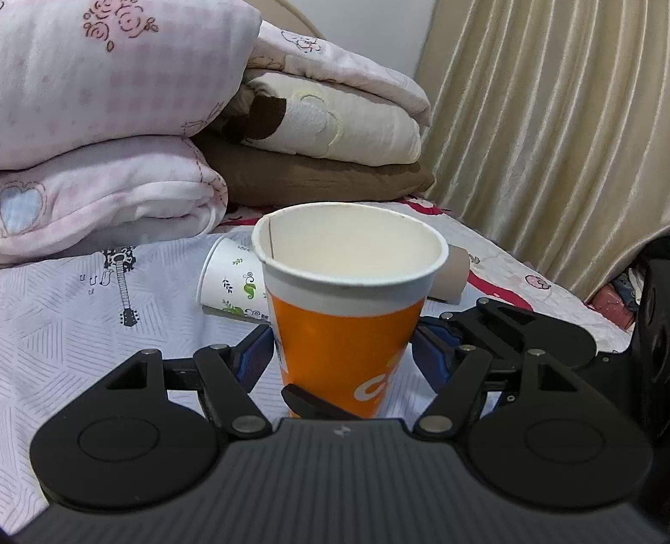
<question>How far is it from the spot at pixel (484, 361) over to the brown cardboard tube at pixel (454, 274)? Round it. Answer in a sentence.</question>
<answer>I get 31 cm.</answer>
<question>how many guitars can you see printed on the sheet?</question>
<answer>there's one guitar.</answer>
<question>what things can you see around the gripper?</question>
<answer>paper cups, folded bedding, a curtain</answer>
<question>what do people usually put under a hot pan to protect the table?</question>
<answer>a trivet</answer>
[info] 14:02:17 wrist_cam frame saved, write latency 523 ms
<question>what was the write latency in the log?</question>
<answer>523 ms</answer>
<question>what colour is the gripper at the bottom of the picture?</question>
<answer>it's mostly black.</answer>
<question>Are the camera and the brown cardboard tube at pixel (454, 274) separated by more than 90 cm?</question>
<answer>no</answer>
